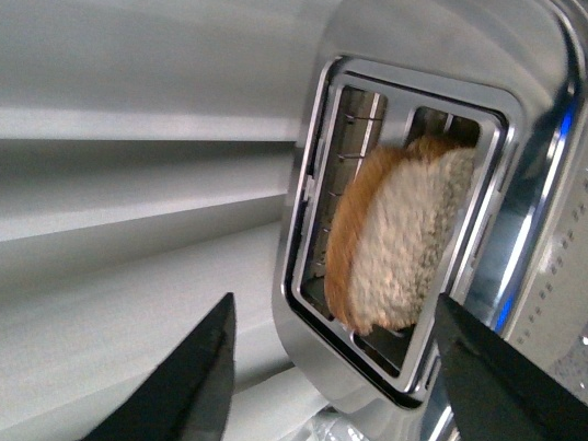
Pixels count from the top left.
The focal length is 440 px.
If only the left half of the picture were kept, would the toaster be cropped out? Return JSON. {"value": "yes"}
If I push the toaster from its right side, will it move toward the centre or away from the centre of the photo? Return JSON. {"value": "toward the centre"}
